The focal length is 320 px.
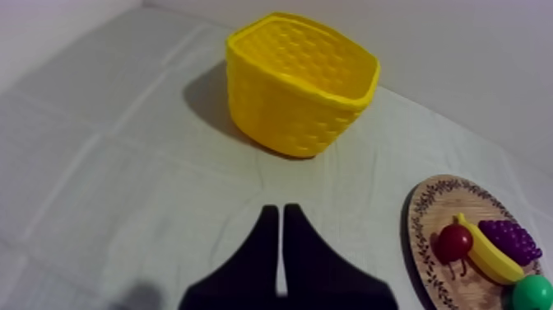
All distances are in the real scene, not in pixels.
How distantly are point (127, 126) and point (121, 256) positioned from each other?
0.614 feet

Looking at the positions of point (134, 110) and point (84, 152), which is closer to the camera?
point (84, 152)

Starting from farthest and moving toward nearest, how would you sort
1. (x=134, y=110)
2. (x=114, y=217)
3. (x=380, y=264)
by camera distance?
1. (x=134, y=110)
2. (x=380, y=264)
3. (x=114, y=217)

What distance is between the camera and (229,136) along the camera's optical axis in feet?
1.404

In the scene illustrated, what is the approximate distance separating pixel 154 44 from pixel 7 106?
302 millimetres

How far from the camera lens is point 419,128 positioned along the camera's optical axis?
0.629 meters

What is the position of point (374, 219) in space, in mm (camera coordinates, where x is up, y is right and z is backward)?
(-81, 128, -395)

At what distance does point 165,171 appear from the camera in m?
0.352

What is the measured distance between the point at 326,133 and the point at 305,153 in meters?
0.048

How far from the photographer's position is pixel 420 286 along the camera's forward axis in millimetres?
332

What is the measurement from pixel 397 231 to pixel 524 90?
0.572 metres

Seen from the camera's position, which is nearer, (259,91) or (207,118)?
(259,91)

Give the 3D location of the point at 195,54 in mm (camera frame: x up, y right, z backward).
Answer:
(192, -152, -564)

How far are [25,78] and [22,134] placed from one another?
143 mm

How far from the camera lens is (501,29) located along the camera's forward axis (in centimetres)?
54.2

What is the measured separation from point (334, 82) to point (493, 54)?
420mm

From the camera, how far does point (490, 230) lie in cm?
40.8

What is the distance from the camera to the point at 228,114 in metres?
0.463

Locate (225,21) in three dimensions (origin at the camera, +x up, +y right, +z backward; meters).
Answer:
(0.309, -0.116, -0.676)

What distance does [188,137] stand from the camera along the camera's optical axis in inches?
15.89

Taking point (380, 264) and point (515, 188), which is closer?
point (380, 264)

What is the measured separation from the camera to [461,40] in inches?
23.13

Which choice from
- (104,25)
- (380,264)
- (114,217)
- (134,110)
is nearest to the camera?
(114,217)
